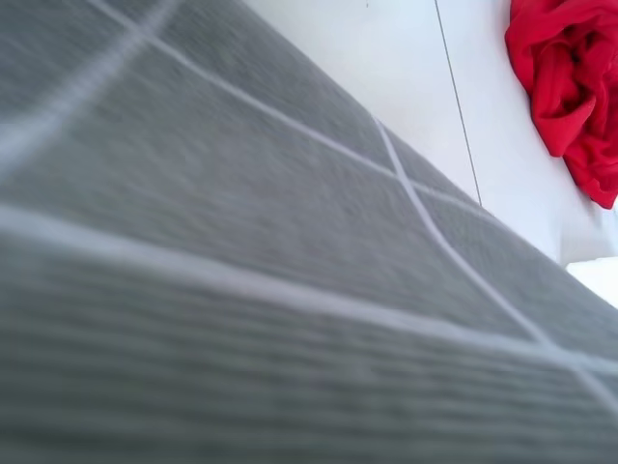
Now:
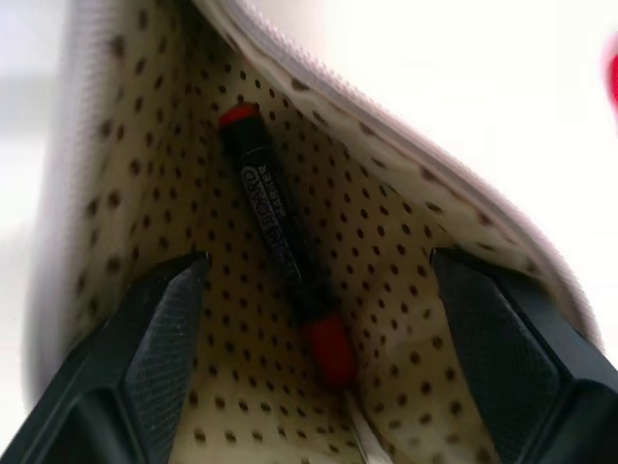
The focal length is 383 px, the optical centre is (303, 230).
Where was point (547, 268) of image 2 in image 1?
moved
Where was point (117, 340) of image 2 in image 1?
on the gripper
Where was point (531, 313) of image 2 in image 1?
on the gripper
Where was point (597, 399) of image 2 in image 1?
on the gripper
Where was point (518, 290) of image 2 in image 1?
on the gripper
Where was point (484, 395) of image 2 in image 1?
on the gripper
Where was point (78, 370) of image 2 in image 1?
on the gripper
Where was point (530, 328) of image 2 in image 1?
on the gripper
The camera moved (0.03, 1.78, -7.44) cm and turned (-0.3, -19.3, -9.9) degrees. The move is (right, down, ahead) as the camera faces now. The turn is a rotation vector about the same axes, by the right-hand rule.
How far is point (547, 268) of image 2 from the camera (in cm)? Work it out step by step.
In image 1: it moved, so can't triangulate
Depth ≈ 6.7 cm
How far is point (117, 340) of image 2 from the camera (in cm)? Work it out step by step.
In image 1: it moves with the camera, so can't triangulate
Depth ≈ 6.1 cm
